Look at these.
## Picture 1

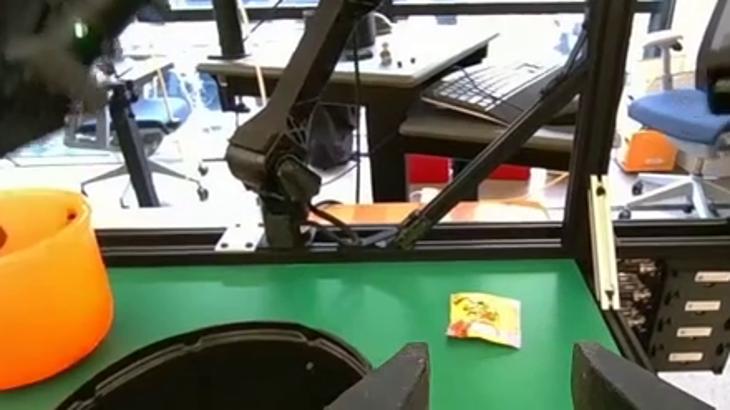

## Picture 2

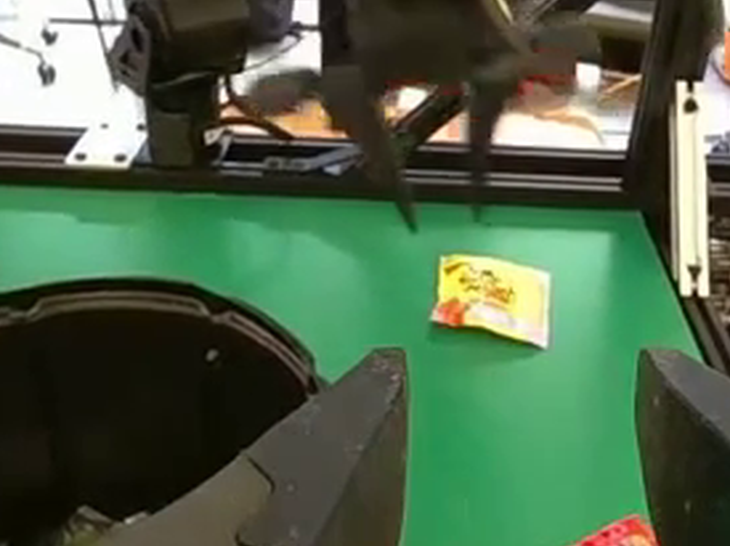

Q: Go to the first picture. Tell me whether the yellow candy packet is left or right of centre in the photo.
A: right
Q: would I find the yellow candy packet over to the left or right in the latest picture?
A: right
